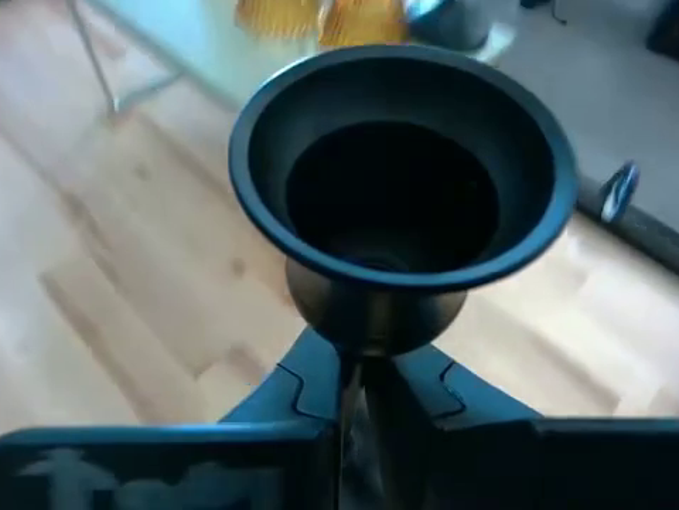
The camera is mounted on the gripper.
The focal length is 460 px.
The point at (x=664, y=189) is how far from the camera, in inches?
68.0
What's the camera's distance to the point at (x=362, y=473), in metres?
0.302
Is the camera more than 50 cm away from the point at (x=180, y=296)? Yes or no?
no
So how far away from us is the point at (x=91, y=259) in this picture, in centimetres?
37.5
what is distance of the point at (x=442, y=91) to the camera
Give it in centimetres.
8.2
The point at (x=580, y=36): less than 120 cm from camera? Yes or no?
no
